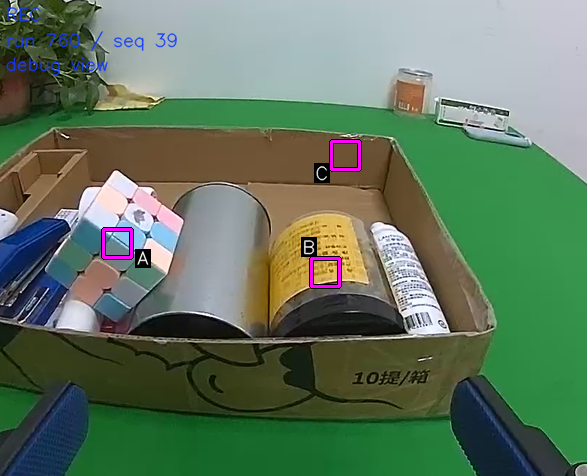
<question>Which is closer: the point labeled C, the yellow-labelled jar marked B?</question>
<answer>The yellow-labelled jar marked B</answer>
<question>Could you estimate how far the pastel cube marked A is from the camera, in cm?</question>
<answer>22.3 centimetres</answer>
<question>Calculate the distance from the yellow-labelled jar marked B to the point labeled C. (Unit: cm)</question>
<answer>30.4 centimetres</answer>
